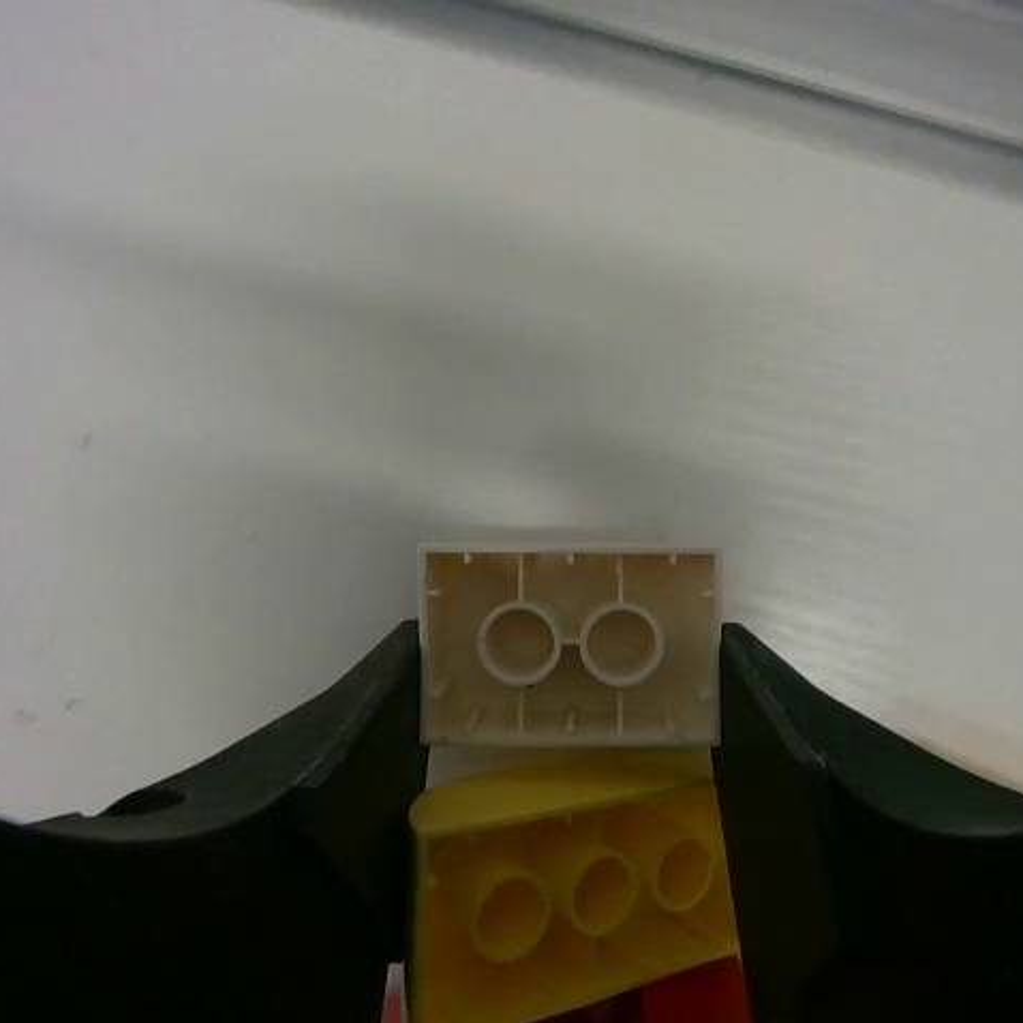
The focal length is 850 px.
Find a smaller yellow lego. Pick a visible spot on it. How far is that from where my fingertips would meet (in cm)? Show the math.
Where the fingertips would meet: at (571, 646), depth ≈ 14.9 cm
Smaller yellow lego: at (574, 878), depth ≈ 11.7 cm
Forward = object depth − fingertip depth = 11.7 − 14.9 = -3.2 cm
Right of the fingertips ≈ 0.1 cm
Down from the fingertips ≈ 2.8 cm
Total distance = √(forward² + right² + down²) = √((-3.2)² + 0.1² + 2.8²) = 4.3 cm
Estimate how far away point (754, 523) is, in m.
0.154
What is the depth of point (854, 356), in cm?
15.4
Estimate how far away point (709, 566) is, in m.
0.136
